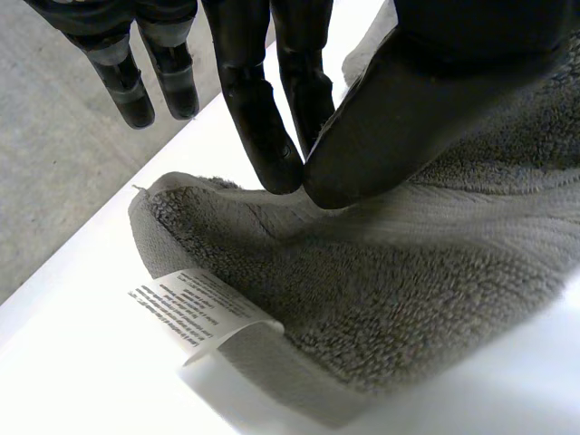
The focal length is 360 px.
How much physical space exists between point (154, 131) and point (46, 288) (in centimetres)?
30.4

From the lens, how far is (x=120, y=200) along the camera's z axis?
19.90 inches

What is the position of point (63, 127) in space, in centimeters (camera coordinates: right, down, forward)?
(-32.5, -13.4, 50.5)

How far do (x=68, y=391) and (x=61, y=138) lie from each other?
41.5 cm

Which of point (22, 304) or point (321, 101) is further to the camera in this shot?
point (22, 304)

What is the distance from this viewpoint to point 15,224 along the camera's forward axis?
47.4 centimetres

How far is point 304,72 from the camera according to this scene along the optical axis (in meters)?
0.140

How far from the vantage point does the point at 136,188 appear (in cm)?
51.0

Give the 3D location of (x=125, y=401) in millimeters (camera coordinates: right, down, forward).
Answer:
(-84, 92, 179)

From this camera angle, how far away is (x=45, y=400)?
21.4 cm

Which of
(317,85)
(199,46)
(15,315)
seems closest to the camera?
(317,85)

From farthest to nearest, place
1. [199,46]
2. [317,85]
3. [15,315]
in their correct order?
1. [199,46]
2. [15,315]
3. [317,85]

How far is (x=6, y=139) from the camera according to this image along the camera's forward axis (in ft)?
1.519

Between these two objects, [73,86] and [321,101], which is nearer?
[321,101]

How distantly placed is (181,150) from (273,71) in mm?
221

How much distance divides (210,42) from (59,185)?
36.1 centimetres

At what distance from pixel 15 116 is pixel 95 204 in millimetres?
150

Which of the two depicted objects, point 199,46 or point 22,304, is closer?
point 22,304

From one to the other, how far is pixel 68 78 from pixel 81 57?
37 mm

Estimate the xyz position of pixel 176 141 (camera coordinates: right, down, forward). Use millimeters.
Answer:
(-185, -127, 571)

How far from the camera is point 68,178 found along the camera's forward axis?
20.15 inches

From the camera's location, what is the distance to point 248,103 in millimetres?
132

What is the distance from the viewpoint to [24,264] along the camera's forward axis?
0.484 meters
